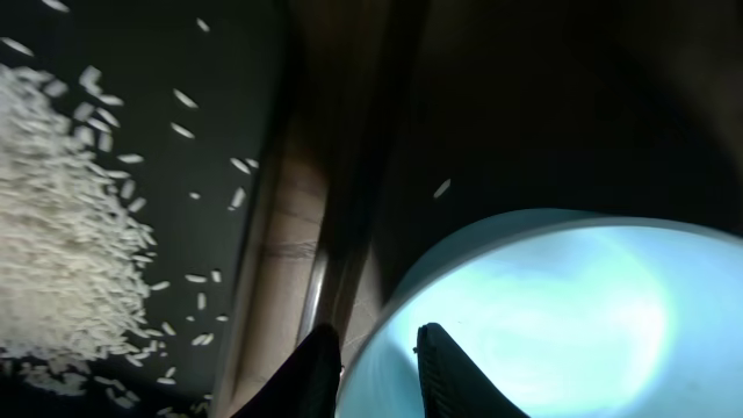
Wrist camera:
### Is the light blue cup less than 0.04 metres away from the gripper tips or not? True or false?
false

